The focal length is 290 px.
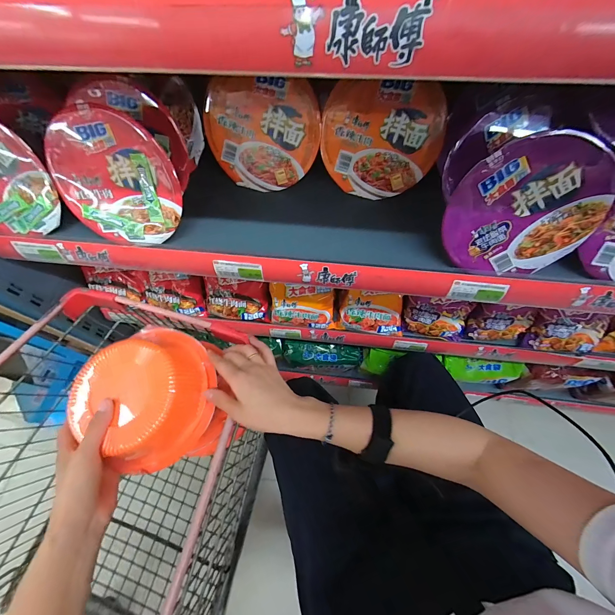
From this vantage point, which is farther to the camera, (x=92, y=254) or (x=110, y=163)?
(x=92, y=254)

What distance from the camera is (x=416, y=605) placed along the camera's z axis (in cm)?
37.0

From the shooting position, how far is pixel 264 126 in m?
0.451

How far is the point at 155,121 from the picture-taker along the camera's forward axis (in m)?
0.412

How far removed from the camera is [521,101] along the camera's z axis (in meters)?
0.356

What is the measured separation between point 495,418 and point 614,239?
797 millimetres

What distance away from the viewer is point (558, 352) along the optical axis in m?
0.640

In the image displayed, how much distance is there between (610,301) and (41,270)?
1.016 m

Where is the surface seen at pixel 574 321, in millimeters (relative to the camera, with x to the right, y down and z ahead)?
(567, 30, 611)

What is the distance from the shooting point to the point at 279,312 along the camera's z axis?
0.655m

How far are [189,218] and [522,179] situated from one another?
51.3cm

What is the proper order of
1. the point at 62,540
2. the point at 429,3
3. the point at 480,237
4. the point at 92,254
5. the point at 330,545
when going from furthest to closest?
1. the point at 92,254
2. the point at 330,545
3. the point at 480,237
4. the point at 62,540
5. the point at 429,3

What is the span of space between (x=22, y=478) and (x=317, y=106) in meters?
0.781

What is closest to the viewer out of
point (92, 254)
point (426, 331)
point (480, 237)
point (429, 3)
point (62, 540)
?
point (429, 3)

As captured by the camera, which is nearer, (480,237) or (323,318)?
(480,237)

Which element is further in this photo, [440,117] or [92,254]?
[92,254]

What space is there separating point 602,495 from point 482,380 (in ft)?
2.091

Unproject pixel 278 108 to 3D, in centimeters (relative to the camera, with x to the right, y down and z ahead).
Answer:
(-4.5, -30.1, 43.6)

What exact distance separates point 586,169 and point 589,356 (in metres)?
0.521

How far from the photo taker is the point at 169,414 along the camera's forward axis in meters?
0.336

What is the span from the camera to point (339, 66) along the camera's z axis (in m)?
0.201

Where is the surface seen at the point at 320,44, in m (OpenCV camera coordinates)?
(0.009, -0.176, 0.193)

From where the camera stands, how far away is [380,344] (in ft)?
2.355
